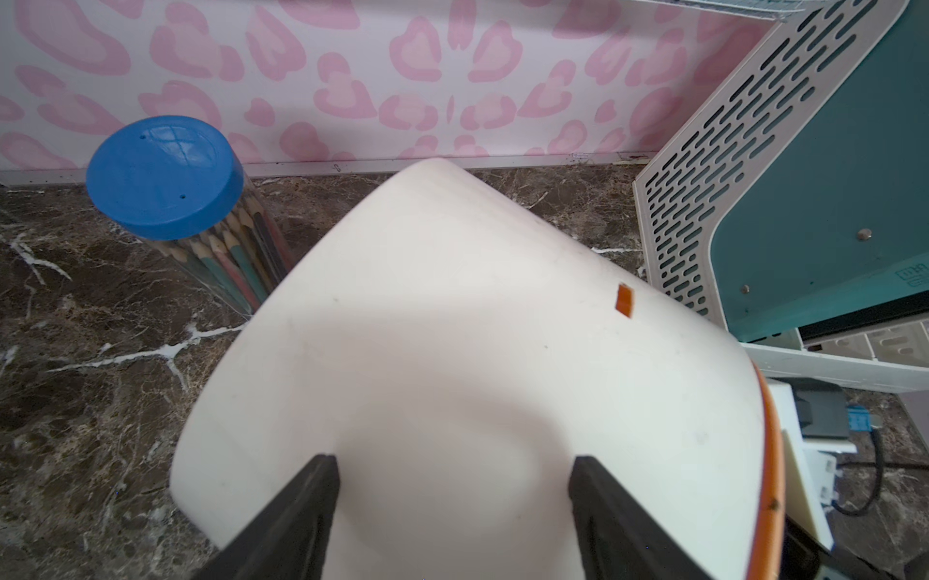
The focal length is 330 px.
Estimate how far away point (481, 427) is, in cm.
9.6
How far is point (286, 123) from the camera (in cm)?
37.1
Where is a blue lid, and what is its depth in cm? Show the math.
Position in the image: (166, 174)
Endpoints: (133, 123), (195, 234)
Size in the image = √((195 − 133)² + (234 − 123)²) = 127 px
Physical size ≈ 6.7 cm
Distance from the camera = focal length × physical size ÷ size in the image = 330 × 6.7 ÷ 127 = 17.4 cm
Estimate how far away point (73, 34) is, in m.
0.271
